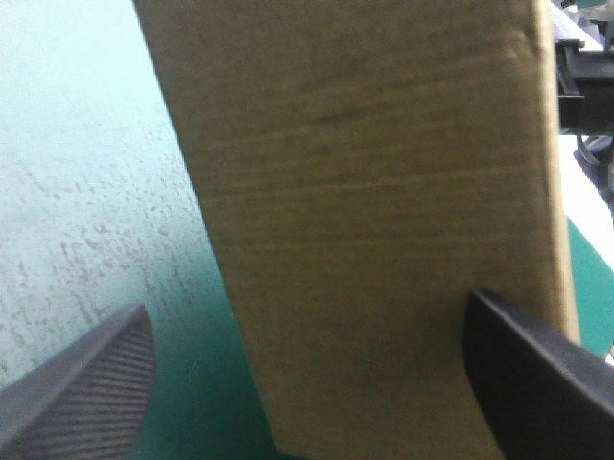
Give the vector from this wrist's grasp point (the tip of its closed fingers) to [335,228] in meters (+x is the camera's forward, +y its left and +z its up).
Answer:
(0.014, -0.007, 0.025)

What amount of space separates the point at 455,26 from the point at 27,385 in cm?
10.7

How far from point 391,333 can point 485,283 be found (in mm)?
32

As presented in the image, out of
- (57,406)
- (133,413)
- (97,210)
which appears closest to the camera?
(57,406)

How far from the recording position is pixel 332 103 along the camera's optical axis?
121 millimetres

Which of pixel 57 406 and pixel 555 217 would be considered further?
pixel 555 217

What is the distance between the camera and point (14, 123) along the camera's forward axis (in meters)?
0.40

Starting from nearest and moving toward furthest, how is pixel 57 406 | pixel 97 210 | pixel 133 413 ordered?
pixel 57 406, pixel 133 413, pixel 97 210

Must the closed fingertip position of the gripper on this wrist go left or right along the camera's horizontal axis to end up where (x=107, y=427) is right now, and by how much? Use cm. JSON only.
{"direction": "left", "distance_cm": 4.0}

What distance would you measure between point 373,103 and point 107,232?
326mm

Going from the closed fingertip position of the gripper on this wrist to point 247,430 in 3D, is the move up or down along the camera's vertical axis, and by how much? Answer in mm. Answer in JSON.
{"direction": "down", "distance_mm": 139}

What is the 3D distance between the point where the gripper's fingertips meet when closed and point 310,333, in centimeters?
3.3

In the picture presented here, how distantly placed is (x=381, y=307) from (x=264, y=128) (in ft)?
0.20

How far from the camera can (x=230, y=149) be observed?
140 mm

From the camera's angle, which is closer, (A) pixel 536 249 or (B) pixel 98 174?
(A) pixel 536 249

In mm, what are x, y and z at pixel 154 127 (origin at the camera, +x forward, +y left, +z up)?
(463, 144, 76)

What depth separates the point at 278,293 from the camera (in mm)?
152

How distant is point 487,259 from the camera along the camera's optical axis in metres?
0.12

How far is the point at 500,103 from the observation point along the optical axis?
0.10 meters

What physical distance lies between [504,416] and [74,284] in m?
0.33

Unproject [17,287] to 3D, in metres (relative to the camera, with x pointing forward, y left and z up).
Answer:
(0.339, 0.201, -0.057)

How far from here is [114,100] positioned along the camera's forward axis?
45.6 centimetres

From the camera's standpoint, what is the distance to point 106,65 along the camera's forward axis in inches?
18.55

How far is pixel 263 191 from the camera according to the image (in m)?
0.14

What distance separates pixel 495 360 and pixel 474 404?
35 millimetres

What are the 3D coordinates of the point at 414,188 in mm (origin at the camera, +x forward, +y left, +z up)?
(119, -28, 5)
